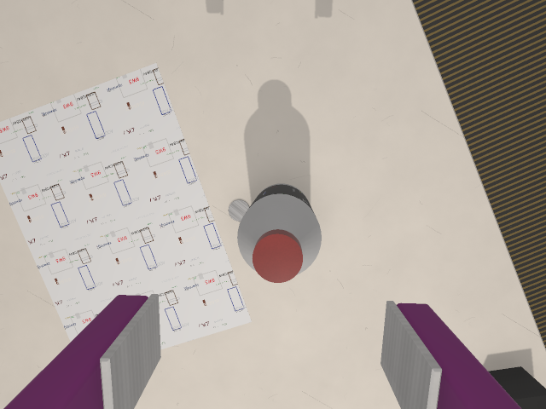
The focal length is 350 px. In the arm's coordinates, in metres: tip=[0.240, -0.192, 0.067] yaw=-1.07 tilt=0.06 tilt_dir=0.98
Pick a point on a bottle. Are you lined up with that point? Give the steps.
Bottle: pixel (277, 244)
Spot straight below the gripper: (278, 249)
Error right in the image ≈ 0.000 m
Error up in the image ≈ 0.004 m
Image right, in the arm's axes = (cos(yaw), sin(yaw)) = (cos(-1.07), sin(-1.07)) = (0.480, -0.877)
Image up, in the arm's axes = (-sin(yaw), cos(yaw)) = (0.877, 0.480)
Move = error right · image right + error up · image up = 0.000 · (0.480, -0.877) + 0.004 · (0.877, 0.480) = (0.004, 0.002) m
Goal = tip + move = (0.240, -0.192) + (0.004, 0.002) = (0.244, -0.190) m
Distance to move = √(0.004² + 0.002²) = 0.004 m
Lined up (within 0.02 m)? 0.004 < 0.02, so yes
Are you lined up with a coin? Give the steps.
Coin: pixel (238, 210)
Spot straight below the gripper: (278, 249)
Error right in the image ≈ -0.047 m
Error up in the image ≈ -0.004 m
Image right, in the arm's axes = (cos(yaw), sin(yaw)) = (cos(-1.07), sin(-1.07)) = (0.480, -0.877)
Image up, in the arm's axes = (-sin(yaw), cos(yaw)) = (0.877, 0.480)
Move = error right · image right + error up · image up = -0.047 · (0.480, -0.877) + (-0.004) · (0.877, 0.480) = (-0.026, 0.039) m
Goal = tip + move = (0.240, -0.192) + (-0.026, 0.039) = (0.214, -0.153) m
Distance to move = √((-0.026)² + 0.039²) = 0.047 m
Lined up (within 0.02 m)? 0.047 ≥ 0.02, so no
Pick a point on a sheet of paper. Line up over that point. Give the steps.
Sheet of paper: pixel (119, 209)
Spot straight below the gripper: (278, 249)
Error right in the image ≈ -0.178 m
Error up in the image ≈ -0.007 m, ignoring height (the point only appears above the landing spot because of the viewpoint)
Image right, in the arm's axes = (cos(yaw), sin(yaw)) = (cos(-1.07), sin(-1.07)) = (0.480, -0.877)
Image up, in the arm's axes = (-sin(yaw), cos(yaw)) = (0.877, 0.480)
Move = error right · image right + error up · image up = -0.178 · (0.480, -0.877) + (-0.007) · (0.877, 0.480) = (-0.092, 0.153) m
Goal = tip + move = (0.240, -0.192) + (-0.092, 0.153) = (0.148, -0.039) m
Distance to move = √((-0.092)² + 0.153²) = 0.179 m
Lined up before moving (within 0.02 m)? 0.179 ≥ 0.02, so no
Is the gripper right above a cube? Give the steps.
Cube: pixel (521, 387)
Spot straight below the gripper: (278, 249)
Error right in the image ≈ 0.253 m
Error up in the image ≈ -0.177 m
Image right, in the arm's axes = (cos(yaw), sin(yaw)) = (cos(-1.07), sin(-1.07)) = (0.480, -0.877)
Image up, in the arm's axes = (-sin(yaw), cos(yaw)) = (0.877, 0.480)
Move = error right · image right + error up · image up = 0.253 · (0.480, -0.877) + (-0.177) · (0.877, 0.480) = (-0.034, -0.307) m
Goal = tip + move = (0.240, -0.192) + (-0.034, -0.307) = (0.206, -0.499) m
Distance to move = √((-0.034)² + (-0.307)²) = 0.309 m
Lined up (within 0.02 m)? 0.309 ≥ 0.02, so no
